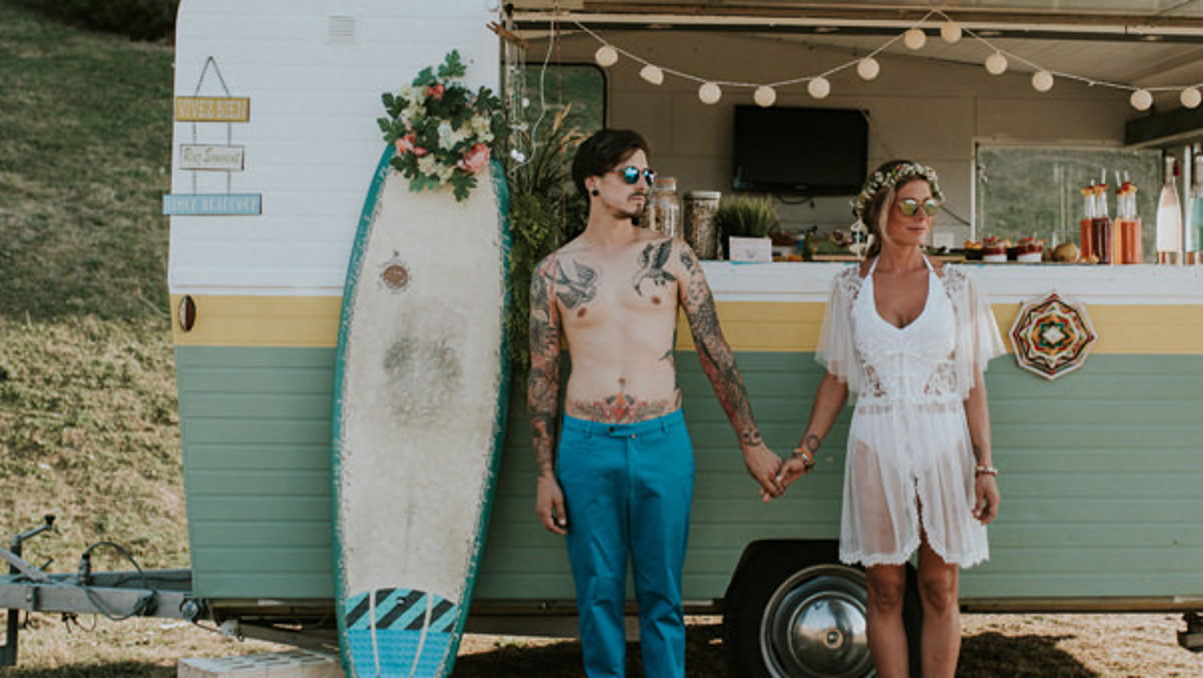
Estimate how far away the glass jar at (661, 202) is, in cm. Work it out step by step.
Edges: (664, 176), (663, 235)
True size ≈ 20.9 cm
Size in pixels = sqrt((664 - 663)^2 + (235 - 176)^2) = 59 px
Focal length ≈ 1460 px
Depth = focal length * true size / size in pixels = 1460 * 20.9 / 59 = 517.2 cm
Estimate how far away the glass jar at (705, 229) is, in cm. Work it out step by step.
Edges: (705, 190), (702, 260)
True size ≈ 25.9 cm
Size in pixels = sqrt((705 - 702)^2 + (260 - 190)^2) = 70 px
Depth = focal length * true size / size in pixels = 1460 * 25.9 / 70 = 540.2 cm
